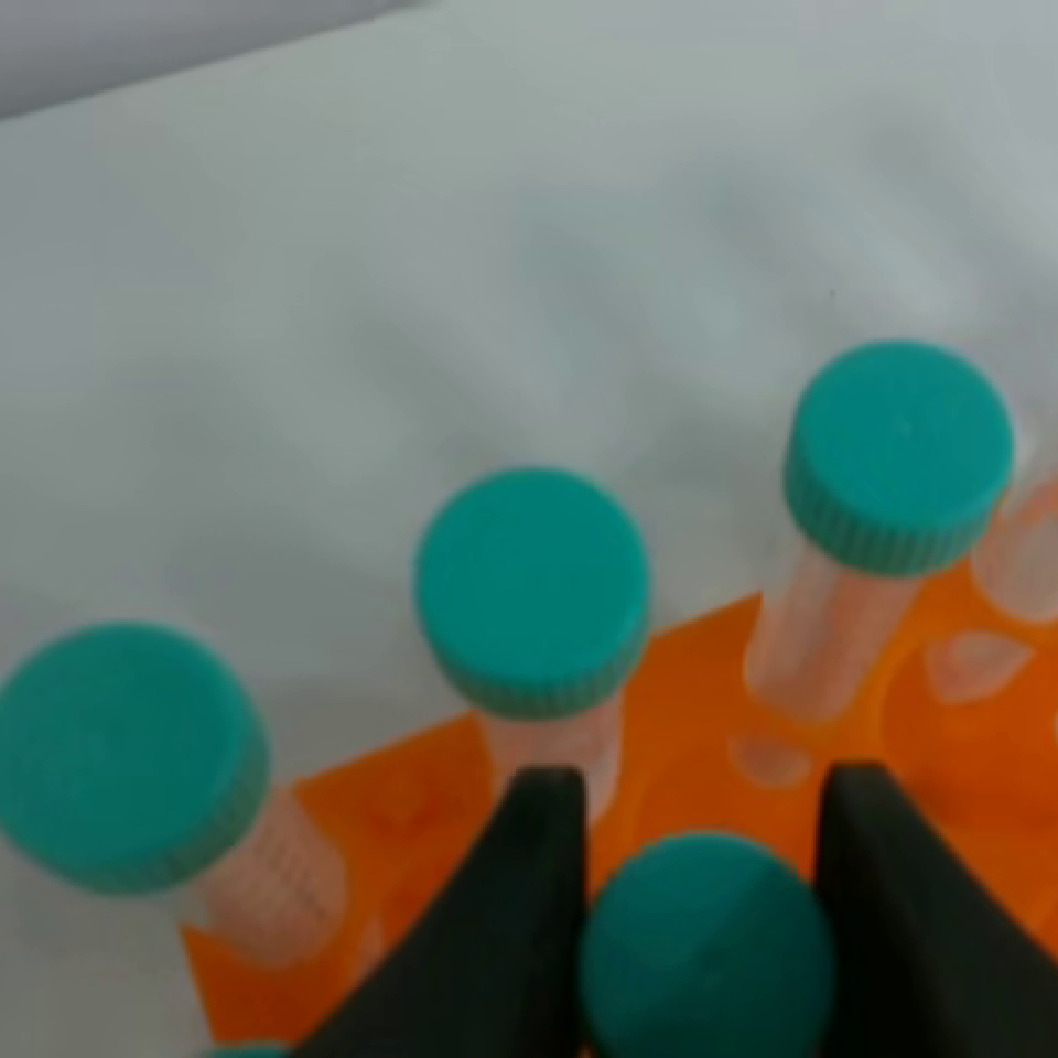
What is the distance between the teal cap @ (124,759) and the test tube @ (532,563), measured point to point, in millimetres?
~41 millimetres
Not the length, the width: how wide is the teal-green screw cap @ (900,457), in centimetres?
~2.3 centimetres
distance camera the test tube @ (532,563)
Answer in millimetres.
~135 millimetres
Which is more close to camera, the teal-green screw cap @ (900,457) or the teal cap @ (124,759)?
The teal cap
